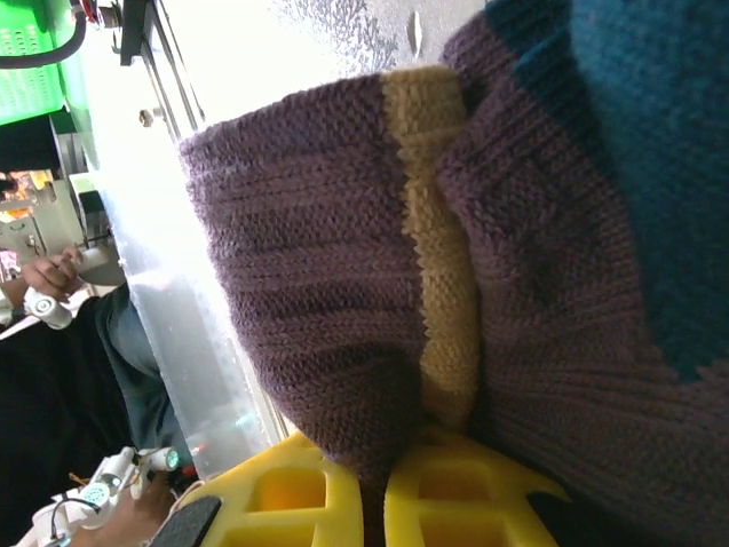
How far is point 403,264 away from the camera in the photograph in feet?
0.202

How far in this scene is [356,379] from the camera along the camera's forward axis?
0.221 ft

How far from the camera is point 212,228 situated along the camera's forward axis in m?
0.067

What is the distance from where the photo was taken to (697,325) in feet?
0.166

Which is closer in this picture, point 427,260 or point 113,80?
point 427,260

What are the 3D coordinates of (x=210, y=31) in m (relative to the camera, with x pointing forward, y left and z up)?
(0.158, 0.055, 0.086)

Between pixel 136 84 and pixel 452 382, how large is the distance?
0.279m

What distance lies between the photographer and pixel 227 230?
2.58 inches

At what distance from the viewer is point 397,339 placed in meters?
0.067

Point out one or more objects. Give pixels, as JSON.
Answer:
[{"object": "mustard band", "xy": [433, 228]}]

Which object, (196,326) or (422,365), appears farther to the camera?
(196,326)

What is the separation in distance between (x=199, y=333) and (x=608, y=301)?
12.35 inches

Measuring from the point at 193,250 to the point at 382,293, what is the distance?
0.773ft

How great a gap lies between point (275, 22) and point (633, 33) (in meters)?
0.100

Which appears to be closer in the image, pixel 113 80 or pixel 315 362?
pixel 315 362

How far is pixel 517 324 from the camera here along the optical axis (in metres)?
0.063

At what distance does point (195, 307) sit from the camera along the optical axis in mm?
317

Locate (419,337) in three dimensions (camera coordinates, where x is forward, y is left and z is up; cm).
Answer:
(6.7, -0.8, -0.9)
